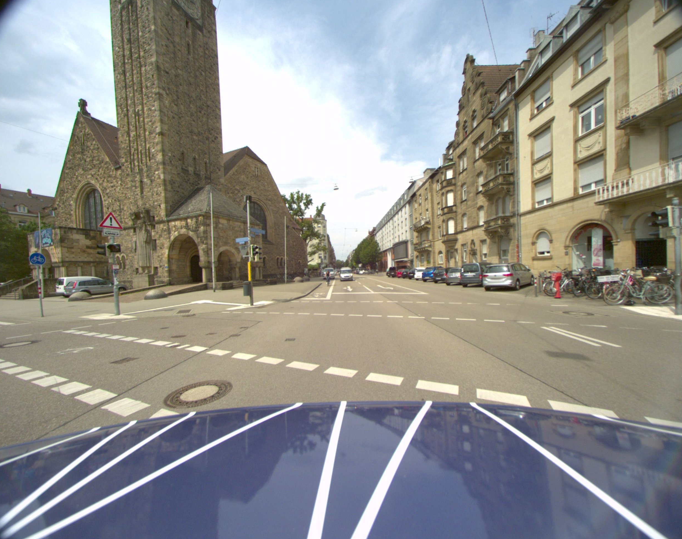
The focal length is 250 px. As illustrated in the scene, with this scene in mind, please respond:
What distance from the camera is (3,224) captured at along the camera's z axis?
105ft

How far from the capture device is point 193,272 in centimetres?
2747

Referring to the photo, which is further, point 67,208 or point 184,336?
point 67,208

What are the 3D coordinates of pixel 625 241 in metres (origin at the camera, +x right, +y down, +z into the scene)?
(15.17, -1.45, 13.23)

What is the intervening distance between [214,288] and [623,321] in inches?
865

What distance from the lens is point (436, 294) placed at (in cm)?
1579

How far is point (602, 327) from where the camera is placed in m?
6.53

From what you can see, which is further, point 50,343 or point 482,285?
point 482,285

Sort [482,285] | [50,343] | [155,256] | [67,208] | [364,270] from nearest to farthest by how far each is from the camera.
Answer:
[50,343] → [482,285] → [155,256] → [67,208] → [364,270]

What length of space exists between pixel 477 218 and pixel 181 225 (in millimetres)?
29908

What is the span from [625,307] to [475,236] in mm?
20844

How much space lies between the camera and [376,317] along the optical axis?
8.97 m

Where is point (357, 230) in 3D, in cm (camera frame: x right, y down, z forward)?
(338, -769, 5036)

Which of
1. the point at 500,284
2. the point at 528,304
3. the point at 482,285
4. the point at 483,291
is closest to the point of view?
the point at 528,304

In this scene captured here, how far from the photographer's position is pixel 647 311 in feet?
25.8

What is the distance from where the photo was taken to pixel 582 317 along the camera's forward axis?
25.2ft

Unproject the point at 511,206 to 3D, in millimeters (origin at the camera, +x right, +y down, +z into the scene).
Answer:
(15154, -5517, 22274)

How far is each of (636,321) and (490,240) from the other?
65.7ft

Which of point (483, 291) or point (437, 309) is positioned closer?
point (437, 309)

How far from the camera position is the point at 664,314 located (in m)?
7.44

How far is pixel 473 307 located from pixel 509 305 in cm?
146

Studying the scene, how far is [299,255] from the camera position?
4910 centimetres

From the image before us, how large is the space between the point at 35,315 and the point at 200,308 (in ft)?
27.7
